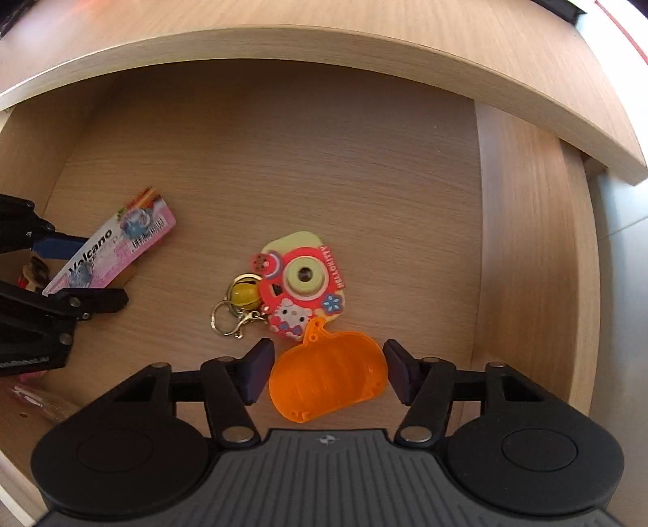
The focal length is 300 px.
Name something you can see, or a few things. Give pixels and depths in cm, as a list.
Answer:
- red camera-shaped keychain (301,283): 16.5 cm

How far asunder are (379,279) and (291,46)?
13.9cm

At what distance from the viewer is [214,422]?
61mm

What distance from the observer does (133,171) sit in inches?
7.63

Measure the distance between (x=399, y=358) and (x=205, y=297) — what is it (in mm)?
127

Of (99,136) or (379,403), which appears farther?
(99,136)

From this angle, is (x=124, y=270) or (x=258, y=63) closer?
(x=124, y=270)

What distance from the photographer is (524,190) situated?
0.13m

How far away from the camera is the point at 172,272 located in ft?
0.60

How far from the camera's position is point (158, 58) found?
88 millimetres

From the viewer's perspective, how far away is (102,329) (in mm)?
174

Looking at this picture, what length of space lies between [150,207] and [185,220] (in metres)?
0.03

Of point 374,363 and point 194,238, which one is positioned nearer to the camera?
point 374,363

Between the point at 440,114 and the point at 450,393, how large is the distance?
0.738ft

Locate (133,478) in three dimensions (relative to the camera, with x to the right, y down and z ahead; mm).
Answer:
(-37, 37, 39)

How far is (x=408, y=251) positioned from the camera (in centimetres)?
19.1

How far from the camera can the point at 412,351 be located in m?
0.18

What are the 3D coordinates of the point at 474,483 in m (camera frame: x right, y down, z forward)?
(0.026, 0.037, 0.043)
